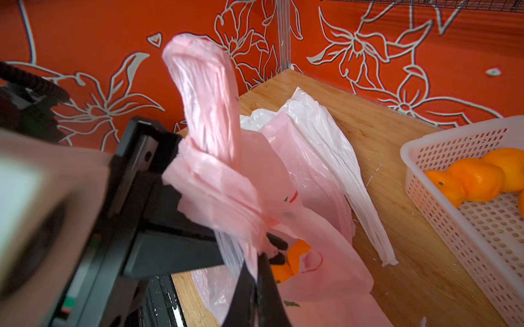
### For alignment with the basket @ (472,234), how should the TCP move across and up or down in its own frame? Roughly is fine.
28 centimetres to the right / 10 centimetres down

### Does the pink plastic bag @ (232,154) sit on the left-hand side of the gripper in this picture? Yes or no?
yes

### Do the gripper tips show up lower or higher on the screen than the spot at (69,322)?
higher

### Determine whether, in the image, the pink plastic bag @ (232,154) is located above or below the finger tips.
above

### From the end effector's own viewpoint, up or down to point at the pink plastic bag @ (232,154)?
up

